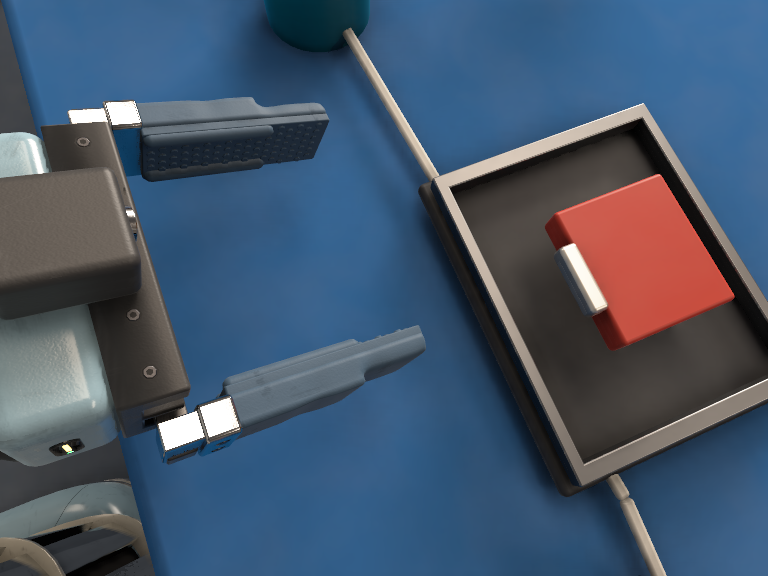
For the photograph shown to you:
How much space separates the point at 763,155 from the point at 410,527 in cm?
27.4

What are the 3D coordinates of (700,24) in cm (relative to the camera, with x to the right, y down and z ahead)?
(19.0, -15.8, 31.9)

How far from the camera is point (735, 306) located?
255mm

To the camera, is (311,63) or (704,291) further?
(311,63)

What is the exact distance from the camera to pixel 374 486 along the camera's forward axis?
237mm

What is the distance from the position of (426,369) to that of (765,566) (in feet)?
0.561

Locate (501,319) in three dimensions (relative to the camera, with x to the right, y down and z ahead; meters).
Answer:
(0.053, 0.014, 0.238)

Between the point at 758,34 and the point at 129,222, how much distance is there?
0.366 m

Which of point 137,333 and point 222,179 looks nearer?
point 137,333

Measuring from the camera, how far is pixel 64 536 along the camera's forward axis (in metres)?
0.700

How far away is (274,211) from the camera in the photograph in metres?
0.273

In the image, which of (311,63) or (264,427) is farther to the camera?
(311,63)

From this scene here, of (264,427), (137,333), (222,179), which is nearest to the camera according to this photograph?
(137,333)

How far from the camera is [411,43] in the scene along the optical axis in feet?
1.005

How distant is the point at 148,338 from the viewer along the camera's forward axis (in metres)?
0.153

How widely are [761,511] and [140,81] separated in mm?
376

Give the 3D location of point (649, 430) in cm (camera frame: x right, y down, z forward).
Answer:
(11.6, 6.2, 23.2)

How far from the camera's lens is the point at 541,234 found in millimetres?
261

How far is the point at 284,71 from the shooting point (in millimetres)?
297

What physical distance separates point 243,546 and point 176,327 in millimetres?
103

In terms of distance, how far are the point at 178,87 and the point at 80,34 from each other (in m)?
0.067

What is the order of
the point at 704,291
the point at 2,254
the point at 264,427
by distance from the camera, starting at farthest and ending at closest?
the point at 704,291 > the point at 264,427 > the point at 2,254

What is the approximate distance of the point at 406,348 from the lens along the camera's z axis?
0.195 meters
